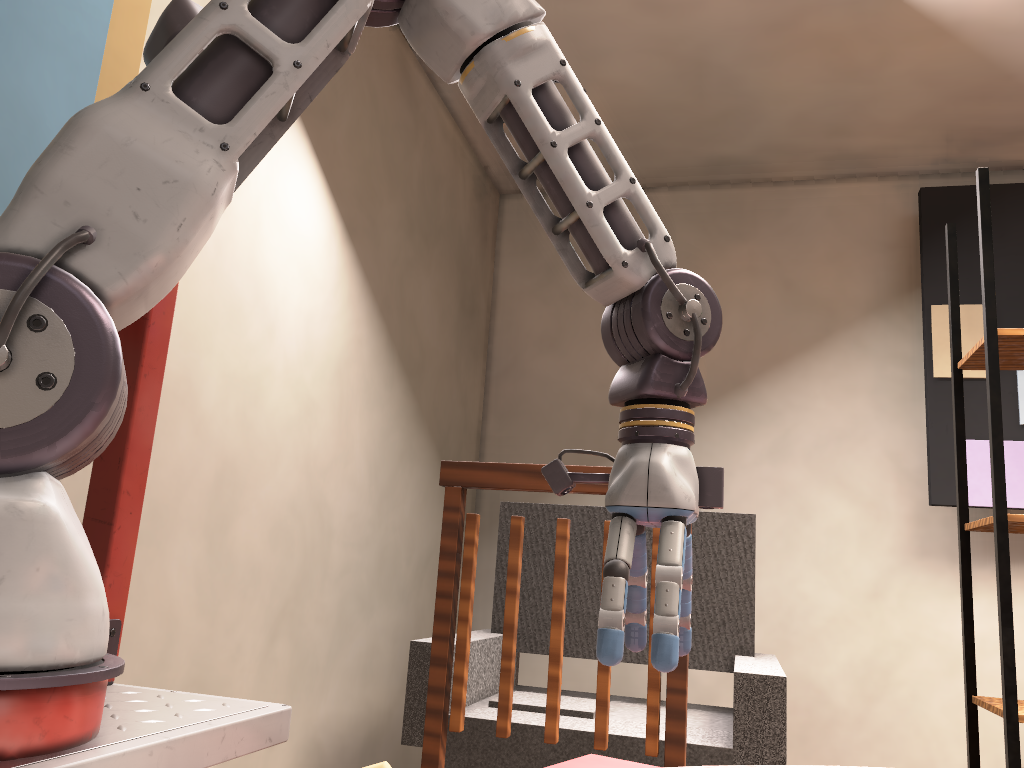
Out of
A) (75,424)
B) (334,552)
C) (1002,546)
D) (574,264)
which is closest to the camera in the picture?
(75,424)

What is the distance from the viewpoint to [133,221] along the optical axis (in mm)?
512

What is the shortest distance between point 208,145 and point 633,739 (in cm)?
224.6

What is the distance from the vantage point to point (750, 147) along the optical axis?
4.08m

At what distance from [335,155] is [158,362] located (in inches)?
89.90

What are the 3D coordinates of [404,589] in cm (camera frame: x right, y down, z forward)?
(-43.9, 83.9, 349.7)

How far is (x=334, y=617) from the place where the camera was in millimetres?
2897

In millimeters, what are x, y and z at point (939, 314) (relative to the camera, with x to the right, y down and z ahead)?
(1883, -306, 3770)

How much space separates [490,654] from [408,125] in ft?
6.83

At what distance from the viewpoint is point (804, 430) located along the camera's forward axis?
4.08 metres

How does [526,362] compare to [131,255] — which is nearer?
[131,255]

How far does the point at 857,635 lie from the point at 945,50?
8.080 feet

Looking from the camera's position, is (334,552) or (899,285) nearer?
(334,552)

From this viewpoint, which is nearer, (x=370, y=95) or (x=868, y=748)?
(x=370, y=95)

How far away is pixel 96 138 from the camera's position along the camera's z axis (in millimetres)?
512

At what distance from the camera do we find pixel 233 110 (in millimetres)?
569

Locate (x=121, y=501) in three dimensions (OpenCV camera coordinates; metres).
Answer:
(-0.312, 0.094, 0.684)

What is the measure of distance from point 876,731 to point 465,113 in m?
3.31

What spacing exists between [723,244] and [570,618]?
219.2cm

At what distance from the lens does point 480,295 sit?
175.45 inches

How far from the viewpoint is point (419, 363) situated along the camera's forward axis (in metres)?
3.63

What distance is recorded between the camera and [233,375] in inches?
90.80

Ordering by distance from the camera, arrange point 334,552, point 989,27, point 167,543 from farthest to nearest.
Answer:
point 989,27, point 334,552, point 167,543
